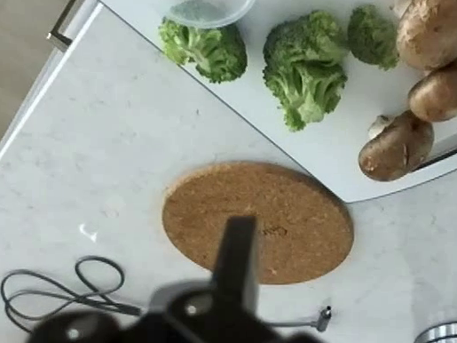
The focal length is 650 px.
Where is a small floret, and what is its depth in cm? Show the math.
Position in the image: (372, 35)
Opposite edges: (368, 4), (374, 65)
Apparent size = √((374 - 368)² + (65 - 4)²) = 61 px
True size ≈ 3.8 cm
Distance = focal length × true size / apparent size = 650 × 3.8 / 61 = 40.5 cm
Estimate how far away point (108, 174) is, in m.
0.582
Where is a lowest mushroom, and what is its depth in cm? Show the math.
Position in the image: (394, 149)
Opposite edges: (360, 164), (433, 127)
Apparent size = √((433 - 360)² + (164 - 127)²) = 82 px
True size ≈ 5.8 cm
Distance = focal length × true size / apparent size = 650 × 5.8 / 82 = 46.0 cm
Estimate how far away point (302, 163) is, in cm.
53.3
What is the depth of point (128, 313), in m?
0.757
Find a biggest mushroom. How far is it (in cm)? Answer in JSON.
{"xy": [442, 23], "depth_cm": 36.8}
